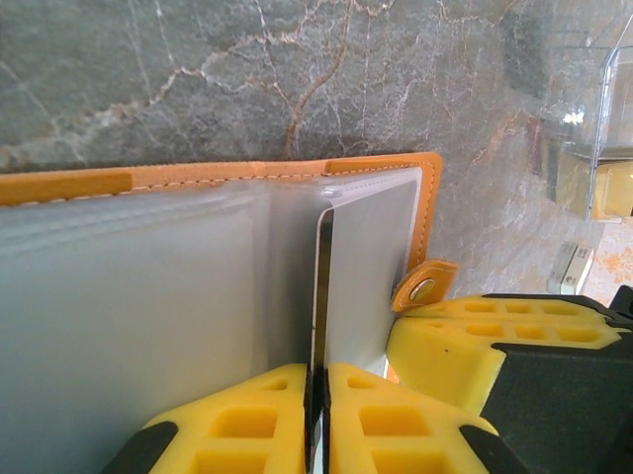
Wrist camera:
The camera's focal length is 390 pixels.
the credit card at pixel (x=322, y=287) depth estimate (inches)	3.5
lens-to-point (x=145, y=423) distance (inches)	2.7
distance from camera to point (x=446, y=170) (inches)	5.8
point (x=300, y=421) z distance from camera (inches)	2.5
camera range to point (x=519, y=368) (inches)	4.0
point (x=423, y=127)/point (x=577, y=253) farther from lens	point (x=577, y=253)
